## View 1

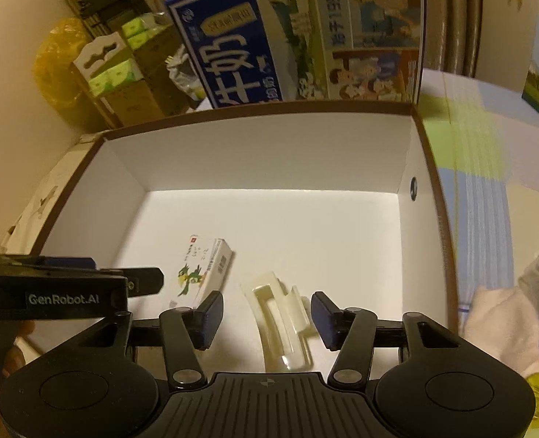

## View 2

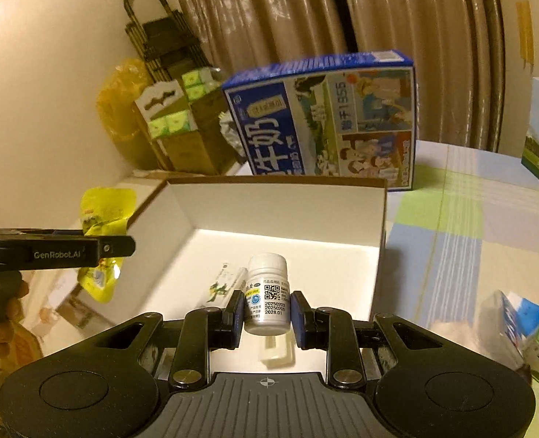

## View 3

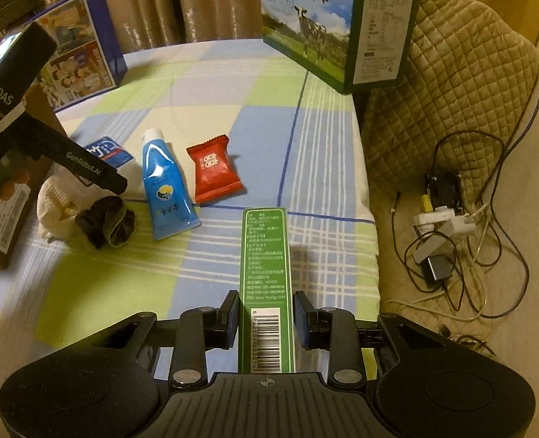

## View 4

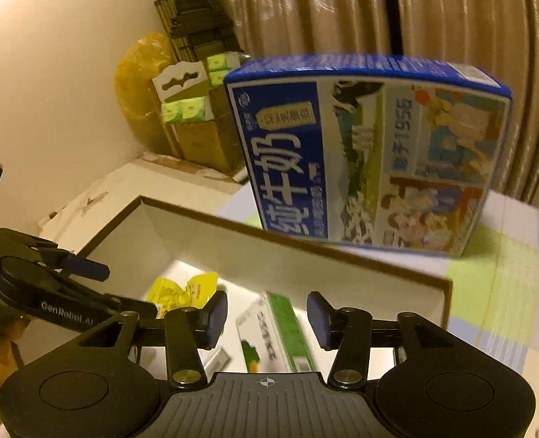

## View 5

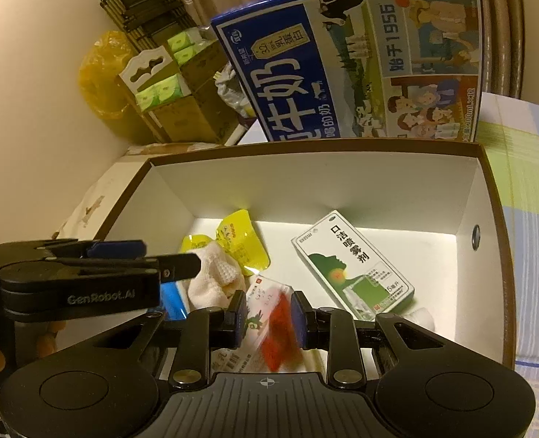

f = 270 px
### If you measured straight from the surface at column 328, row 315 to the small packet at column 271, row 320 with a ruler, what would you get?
~146 mm

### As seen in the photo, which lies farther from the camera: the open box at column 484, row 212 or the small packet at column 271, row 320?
the small packet

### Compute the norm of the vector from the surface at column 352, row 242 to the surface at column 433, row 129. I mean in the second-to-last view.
~181 mm

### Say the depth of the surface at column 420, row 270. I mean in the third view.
~542 mm

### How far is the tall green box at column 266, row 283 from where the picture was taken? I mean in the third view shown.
~134 mm

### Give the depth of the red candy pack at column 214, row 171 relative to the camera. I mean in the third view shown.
~262 mm

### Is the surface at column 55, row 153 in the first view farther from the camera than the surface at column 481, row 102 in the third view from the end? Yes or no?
yes

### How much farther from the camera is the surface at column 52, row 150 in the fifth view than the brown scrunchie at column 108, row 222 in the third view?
858 mm

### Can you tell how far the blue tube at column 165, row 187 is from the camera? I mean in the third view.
~271 mm

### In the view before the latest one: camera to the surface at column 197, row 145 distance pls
~1154 mm

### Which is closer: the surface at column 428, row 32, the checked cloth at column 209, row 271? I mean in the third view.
the checked cloth at column 209, row 271

